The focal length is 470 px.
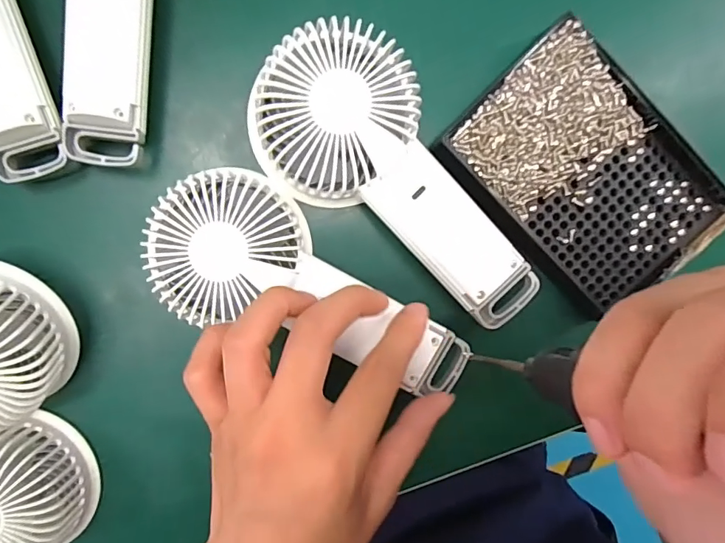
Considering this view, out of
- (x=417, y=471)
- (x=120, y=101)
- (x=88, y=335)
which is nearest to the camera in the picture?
(x=120, y=101)

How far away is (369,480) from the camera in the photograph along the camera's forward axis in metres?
0.21

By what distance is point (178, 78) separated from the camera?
0.25 m

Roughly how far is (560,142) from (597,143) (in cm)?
2.1

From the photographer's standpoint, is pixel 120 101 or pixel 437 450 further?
pixel 437 450

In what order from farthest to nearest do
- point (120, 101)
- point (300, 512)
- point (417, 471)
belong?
point (417, 471) > point (120, 101) > point (300, 512)

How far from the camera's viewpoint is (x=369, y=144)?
0.23 metres

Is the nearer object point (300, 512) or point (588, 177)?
point (300, 512)

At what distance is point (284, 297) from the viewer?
0.653 ft

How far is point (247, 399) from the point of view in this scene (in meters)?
0.19

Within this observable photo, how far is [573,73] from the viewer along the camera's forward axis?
254 millimetres

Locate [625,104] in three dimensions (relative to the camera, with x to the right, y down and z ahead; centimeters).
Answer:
(13.3, -8.5, 26.2)

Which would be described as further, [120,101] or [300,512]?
[120,101]

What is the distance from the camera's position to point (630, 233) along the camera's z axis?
10.68 inches

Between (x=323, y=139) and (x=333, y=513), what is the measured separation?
16.5 centimetres

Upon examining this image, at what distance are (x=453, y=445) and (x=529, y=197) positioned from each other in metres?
0.15

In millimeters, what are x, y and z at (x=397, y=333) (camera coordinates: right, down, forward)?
(15, 28, 210)

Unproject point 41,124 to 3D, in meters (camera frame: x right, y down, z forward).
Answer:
(-0.161, -0.074, 0.224)

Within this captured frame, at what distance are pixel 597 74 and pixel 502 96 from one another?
0.05 metres

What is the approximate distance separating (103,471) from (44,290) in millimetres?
114

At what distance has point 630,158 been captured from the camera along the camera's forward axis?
269 millimetres

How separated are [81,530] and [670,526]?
290 mm

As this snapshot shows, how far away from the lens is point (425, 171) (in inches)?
9.55
